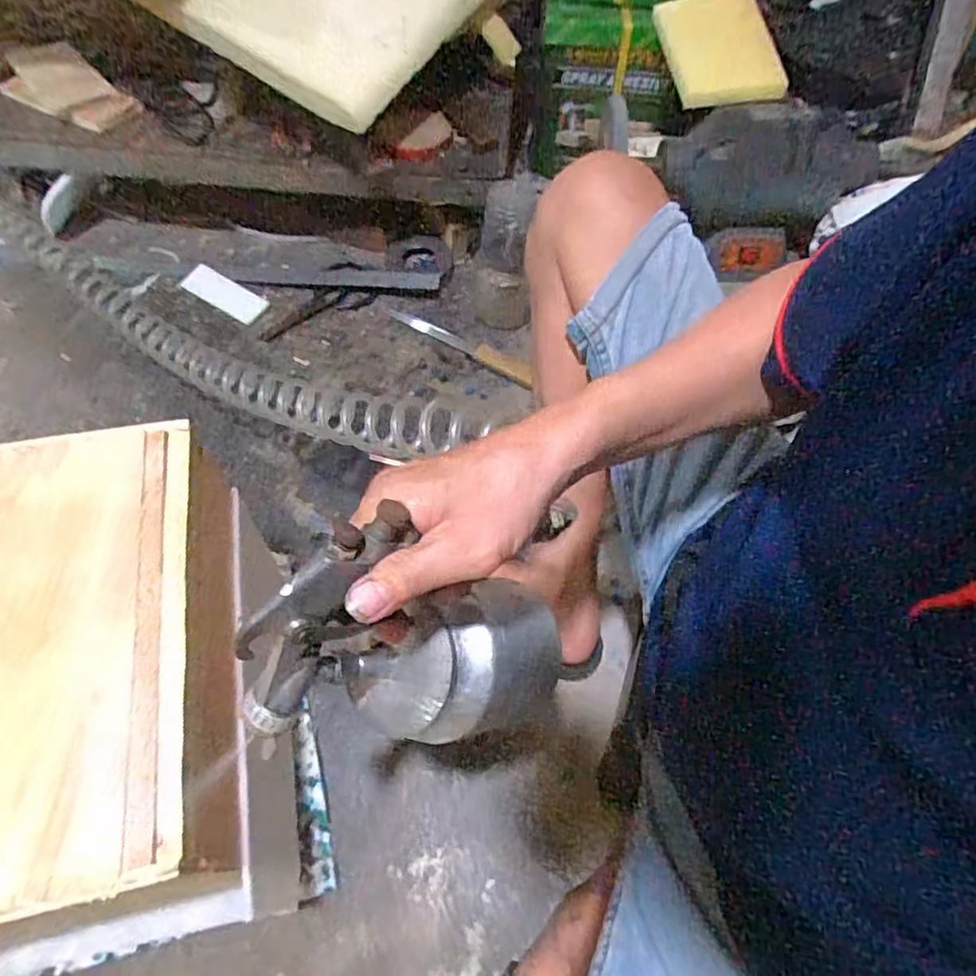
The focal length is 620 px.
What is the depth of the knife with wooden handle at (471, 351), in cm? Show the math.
Endpoints: (391, 310), (532, 381)
Physical size ≈ 24.4 cm
Size in the image = √((532 − 391)² + (381 − 310)²) = 158 px
Depth = focal length × physical size / size in the image = 620 × 24.4 / 158 = 95.7 cm
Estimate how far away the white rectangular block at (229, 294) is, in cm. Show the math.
Endpoints: (187, 274), (262, 315)
Physical size ≈ 13.5 cm
Size in the image = √((262 − 187)² + (315 − 274)²) = 85 px
Depth = focal length × physical size / size in the image = 620 × 13.5 / 85 = 98.5 cm
